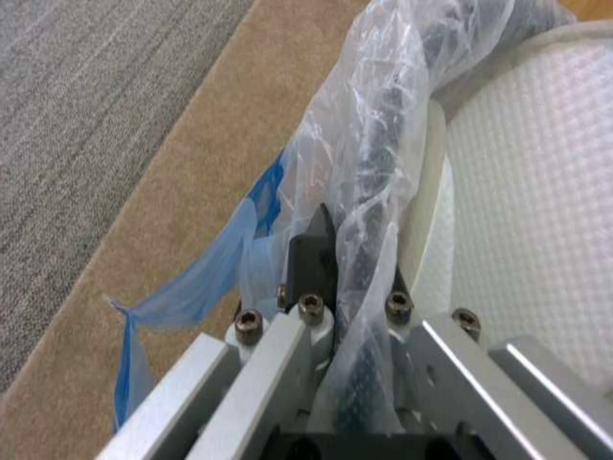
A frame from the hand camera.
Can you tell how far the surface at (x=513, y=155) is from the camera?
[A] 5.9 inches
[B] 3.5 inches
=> [A] 5.9 inches
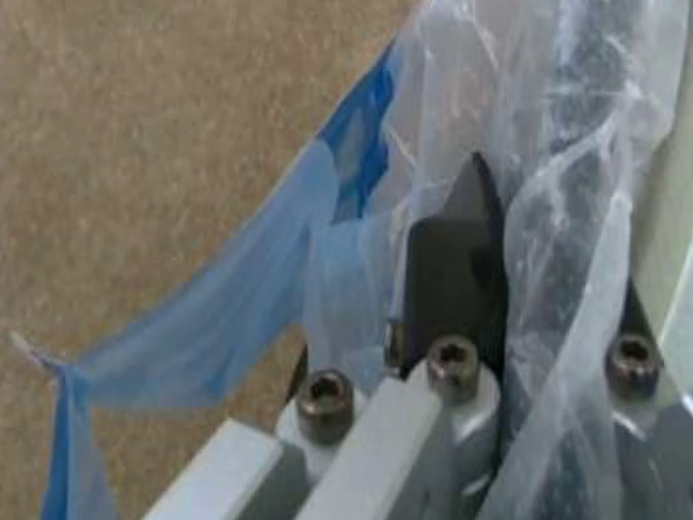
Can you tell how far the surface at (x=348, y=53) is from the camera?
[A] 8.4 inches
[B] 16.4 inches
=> [B] 16.4 inches
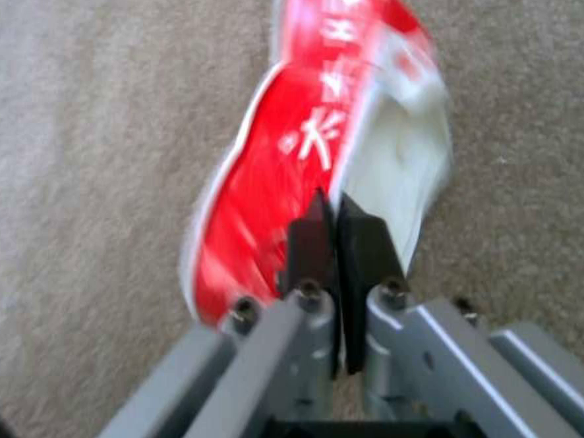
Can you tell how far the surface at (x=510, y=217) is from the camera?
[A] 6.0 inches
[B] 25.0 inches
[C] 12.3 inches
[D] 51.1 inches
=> [A] 6.0 inches
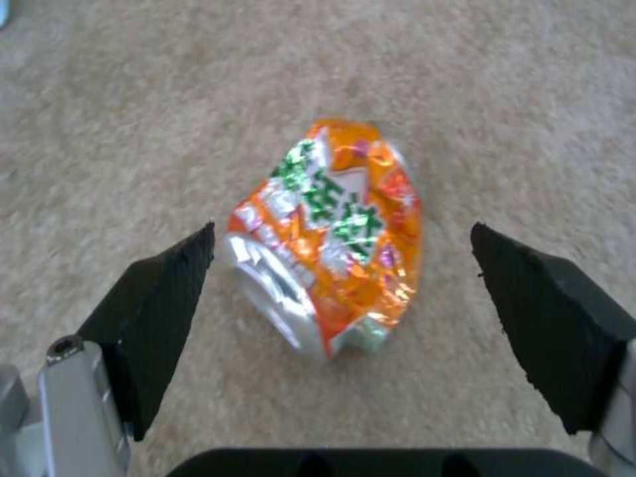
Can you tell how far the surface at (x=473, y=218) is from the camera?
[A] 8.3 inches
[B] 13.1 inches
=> [A] 8.3 inches
